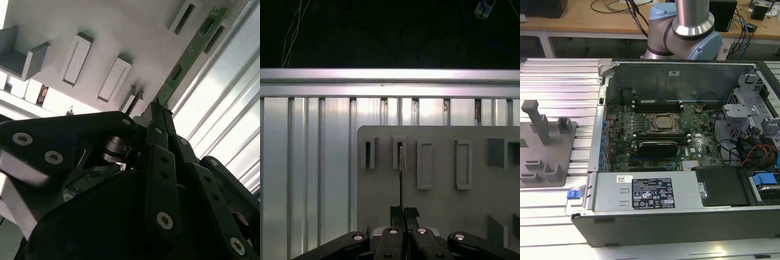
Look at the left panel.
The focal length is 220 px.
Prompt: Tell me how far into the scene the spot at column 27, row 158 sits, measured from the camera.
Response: 7.1 centimetres.

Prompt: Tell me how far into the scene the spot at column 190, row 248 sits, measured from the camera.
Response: 6.7 centimetres.

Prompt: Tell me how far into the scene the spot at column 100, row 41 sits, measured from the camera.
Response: 23.1 centimetres.

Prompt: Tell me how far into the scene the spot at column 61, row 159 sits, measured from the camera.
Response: 7.7 centimetres.

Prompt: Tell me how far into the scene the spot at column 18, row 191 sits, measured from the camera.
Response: 7.1 centimetres.

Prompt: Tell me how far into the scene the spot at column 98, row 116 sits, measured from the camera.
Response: 11.2 centimetres.

